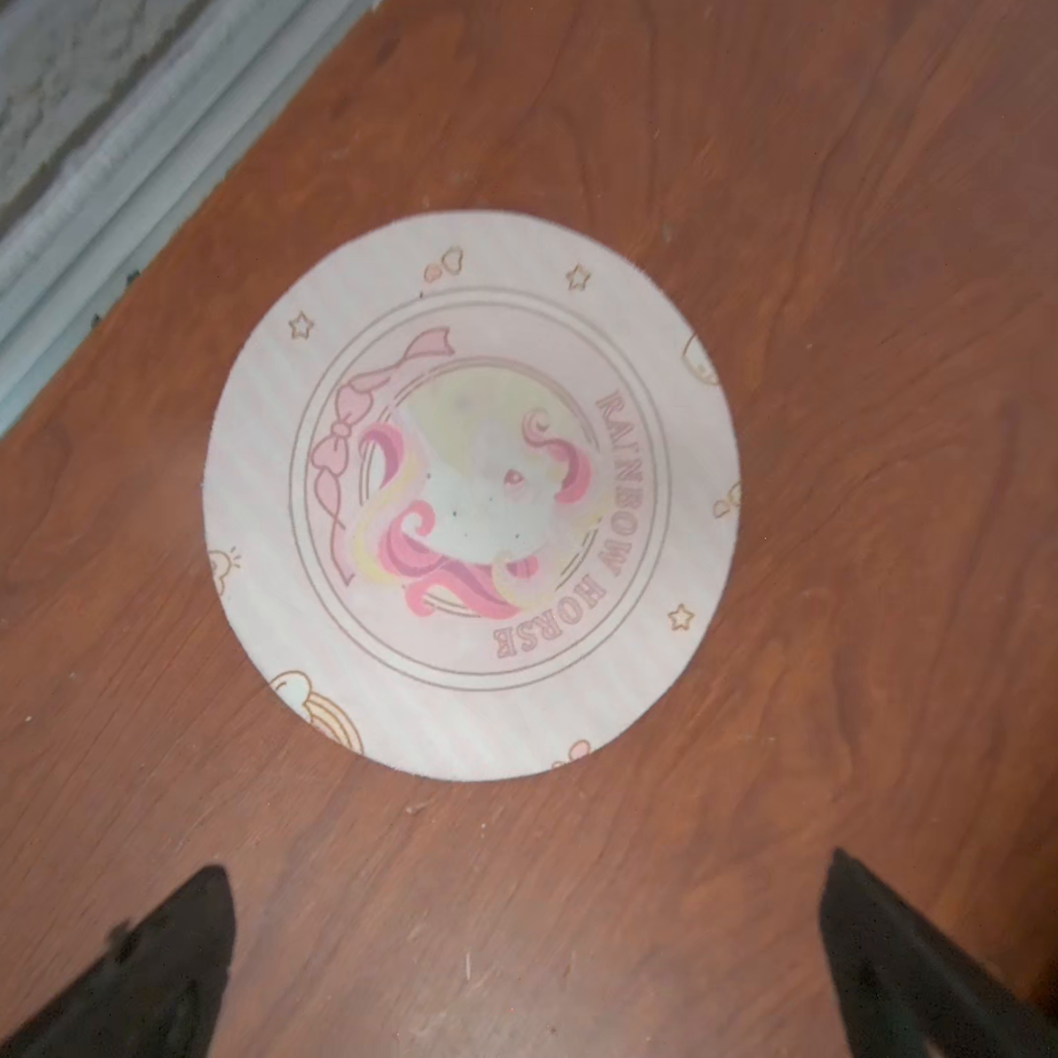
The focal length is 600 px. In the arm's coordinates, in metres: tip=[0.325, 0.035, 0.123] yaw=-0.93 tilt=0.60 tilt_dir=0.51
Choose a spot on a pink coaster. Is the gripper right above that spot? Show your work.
Pink coaster: at (471, 478)
Spot straight below the gripper: (507, 744)
Offset right in the picture ≈ -0.012 m
Offset up in the picture ≈ 0.083 m
Picture right, in the arm's axes = (cos(yaw), sin(yaw)) = (cos(-0.93), sin(-0.93)) = (0.598, -0.802)
Picture up, in the arm's axes = (-sin(yaw), cos(yaw)) = (0.802, 0.598)
Move = offset right · picture right + offset up · picture up = -0.012 · (0.598, -0.802) + 0.083 · (0.802, 0.598) = (0.059, 0.059) m
Goal = tip + move = (0.325, 0.035) + (0.059, 0.059) = (0.384, 0.094) m
Length of the move = √(0.059² + 0.059²) = 0.083 m
Lined up (within 0.02 m)? 0.083 ≥ 0.02, so no
